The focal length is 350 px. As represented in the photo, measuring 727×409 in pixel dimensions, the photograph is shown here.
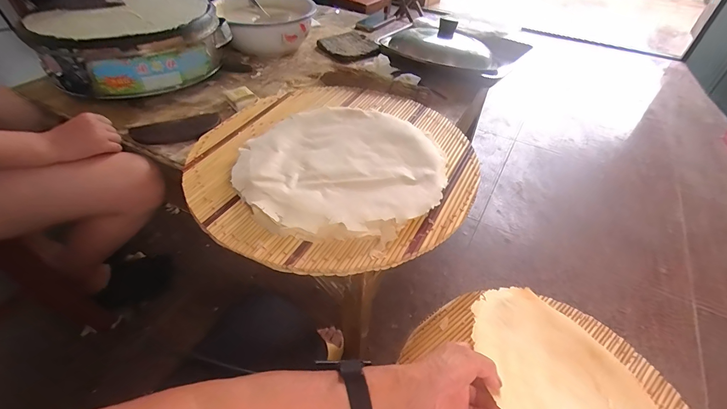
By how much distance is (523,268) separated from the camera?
3.659 feet

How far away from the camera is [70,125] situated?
65.8cm

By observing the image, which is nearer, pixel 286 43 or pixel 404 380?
pixel 404 380

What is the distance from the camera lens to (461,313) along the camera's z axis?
2.137ft

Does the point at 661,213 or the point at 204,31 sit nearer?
the point at 204,31

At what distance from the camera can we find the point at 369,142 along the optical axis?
2.229 feet

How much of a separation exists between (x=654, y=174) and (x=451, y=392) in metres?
1.600

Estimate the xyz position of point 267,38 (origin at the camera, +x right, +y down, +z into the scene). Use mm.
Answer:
(-326, -563, 1195)

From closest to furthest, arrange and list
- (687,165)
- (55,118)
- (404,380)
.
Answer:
(404,380)
(55,118)
(687,165)

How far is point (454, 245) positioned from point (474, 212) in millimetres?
190

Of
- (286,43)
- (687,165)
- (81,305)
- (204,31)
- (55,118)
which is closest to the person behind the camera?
(55,118)

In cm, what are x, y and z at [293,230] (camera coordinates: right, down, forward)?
(-10.0, 3.7, 50.5)

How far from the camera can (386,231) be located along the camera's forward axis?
50.4 cm

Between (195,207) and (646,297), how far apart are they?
1210 mm

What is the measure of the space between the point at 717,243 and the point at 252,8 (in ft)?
6.749

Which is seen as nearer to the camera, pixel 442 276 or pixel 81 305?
pixel 81 305

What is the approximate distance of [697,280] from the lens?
1.100 metres

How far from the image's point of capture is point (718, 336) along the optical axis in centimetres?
93.1

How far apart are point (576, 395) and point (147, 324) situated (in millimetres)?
1009

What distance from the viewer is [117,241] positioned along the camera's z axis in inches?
32.09

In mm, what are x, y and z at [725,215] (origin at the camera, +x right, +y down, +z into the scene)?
(1309, 41, 1270)

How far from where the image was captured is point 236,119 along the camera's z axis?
81.5 centimetres

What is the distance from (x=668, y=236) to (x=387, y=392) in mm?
1317
